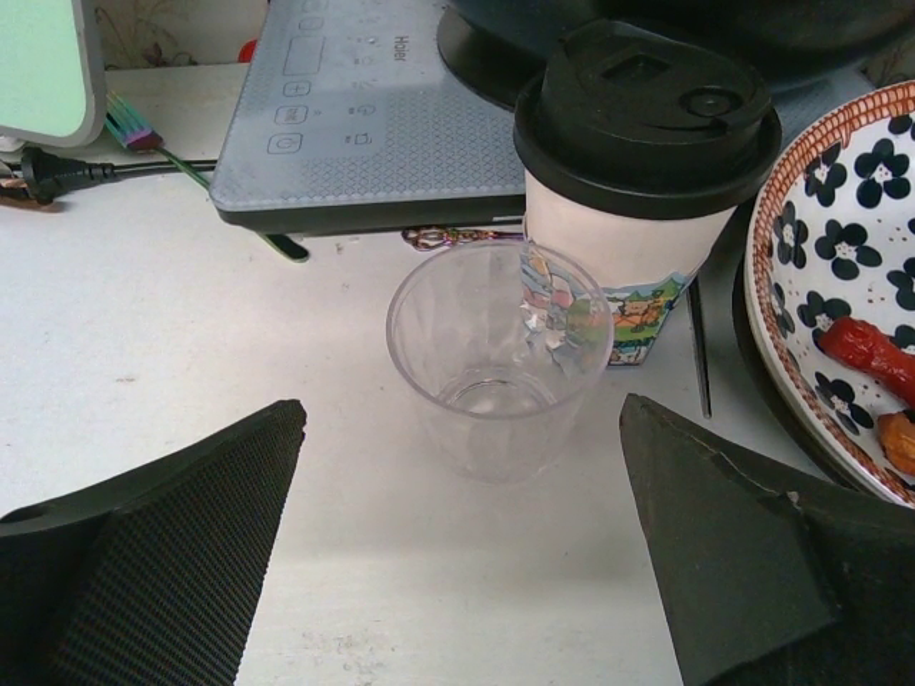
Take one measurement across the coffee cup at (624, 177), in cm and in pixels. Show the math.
True size ≈ 8.3 cm
Edges: (516, 105), (715, 238)
Apparent size = sqrt((715 - 516)^2 + (238 - 105)^2) = 239 px
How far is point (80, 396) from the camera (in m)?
0.259
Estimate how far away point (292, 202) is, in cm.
26.4
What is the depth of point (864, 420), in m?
0.205
